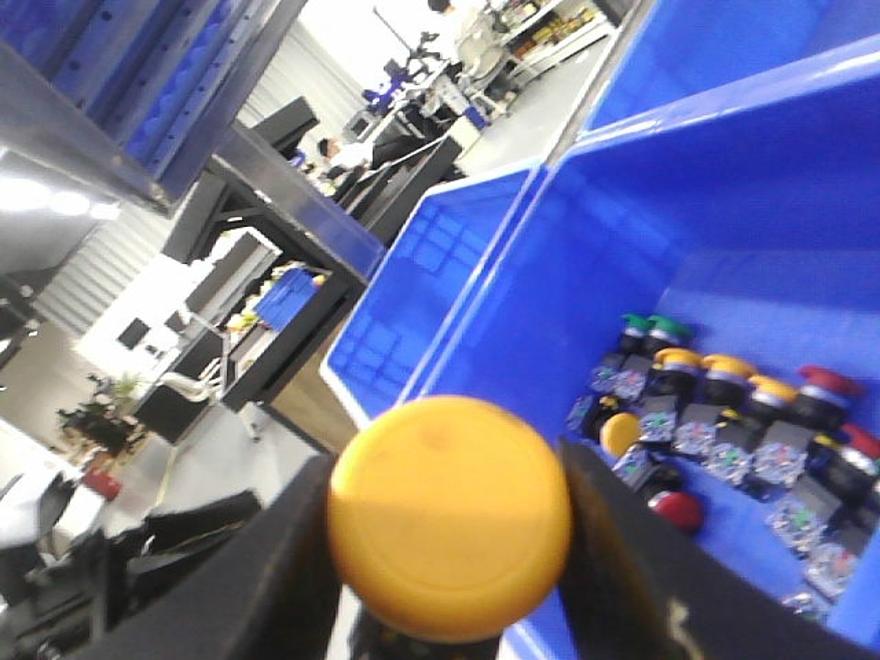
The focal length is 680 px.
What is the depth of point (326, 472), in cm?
10.4
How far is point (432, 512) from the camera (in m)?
0.100
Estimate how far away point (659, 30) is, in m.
0.619
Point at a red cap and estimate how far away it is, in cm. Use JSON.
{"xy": [820, 377], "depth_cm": 41.9}
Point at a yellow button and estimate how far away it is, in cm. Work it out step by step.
Pixel: (450, 509)
Endpoints: (329, 534), (569, 504)
Apparent span = sqrt((569 - 329)^2 + (534 - 504)^2) = 242 px
Real span: about 3.6 cm
Distance = focal length * real span / apparent span = 680 * 3.6 / 242 = 10.1 cm
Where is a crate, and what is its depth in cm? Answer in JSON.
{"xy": [719, 209], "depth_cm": 53.6}
